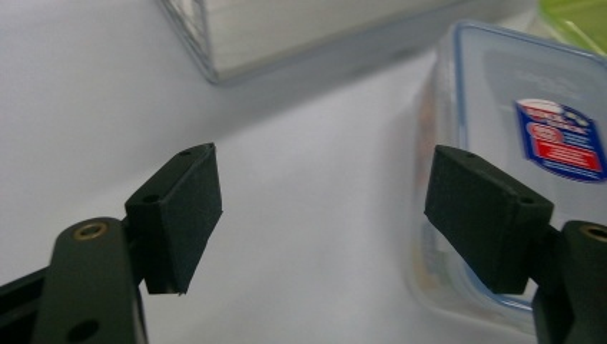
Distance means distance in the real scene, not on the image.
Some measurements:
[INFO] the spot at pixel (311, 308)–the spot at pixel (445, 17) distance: 0.33 meters
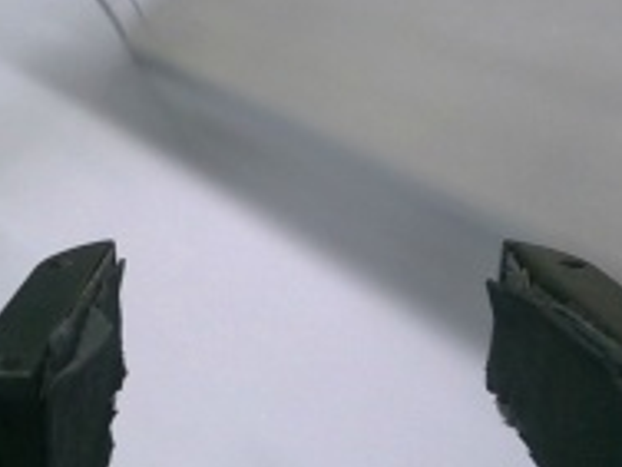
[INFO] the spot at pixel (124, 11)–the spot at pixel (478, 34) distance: 0.23 meters
